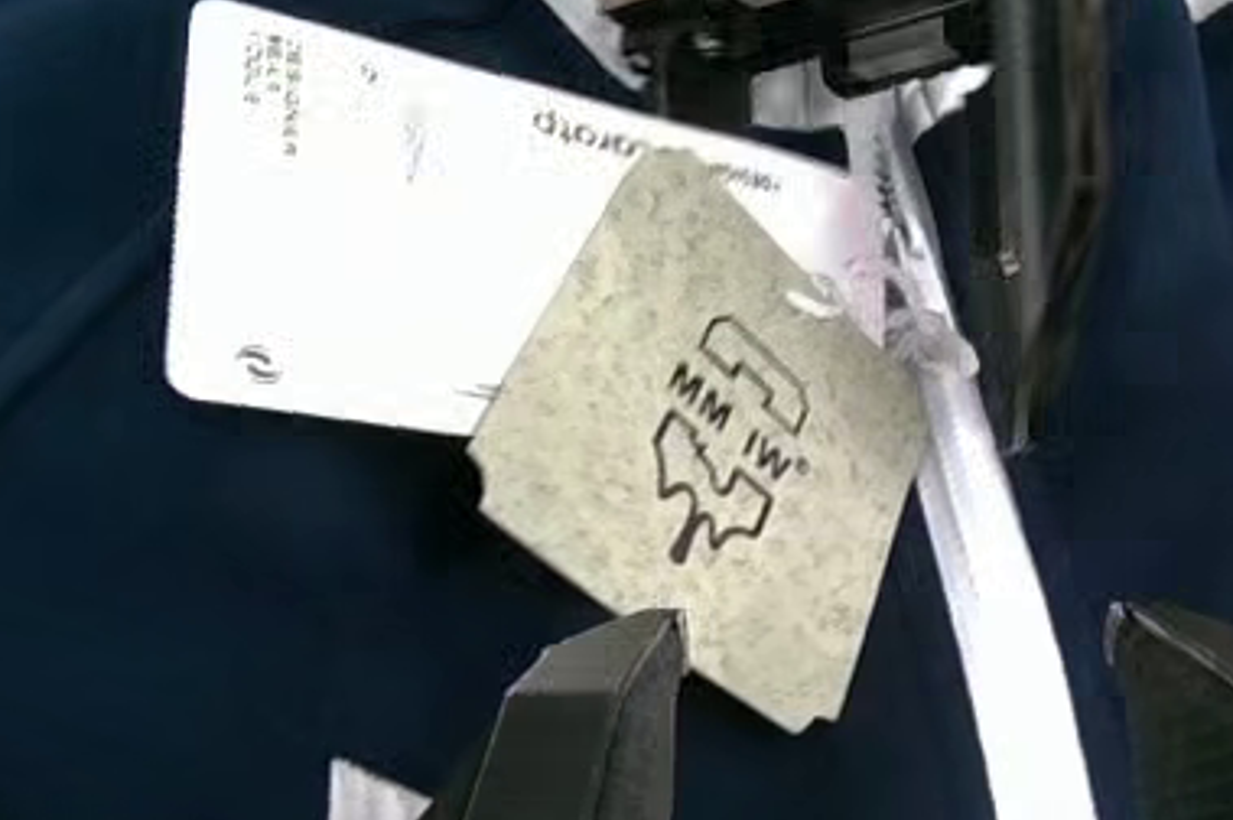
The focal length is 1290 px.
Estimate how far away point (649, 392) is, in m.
0.17
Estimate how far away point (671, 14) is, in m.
0.21
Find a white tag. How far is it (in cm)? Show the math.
Pixel: (701, 444)
Edges: (547, 309), (890, 551)
Apparent span = sqrt((890 - 547)^2 + (551 - 309)^2) = 420 px
Physical span: about 5.9 cm
Depth = focal length * physical span / apparent span = 1290 * 5.9 / 420 = 18.1 cm
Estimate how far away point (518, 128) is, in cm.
17.9
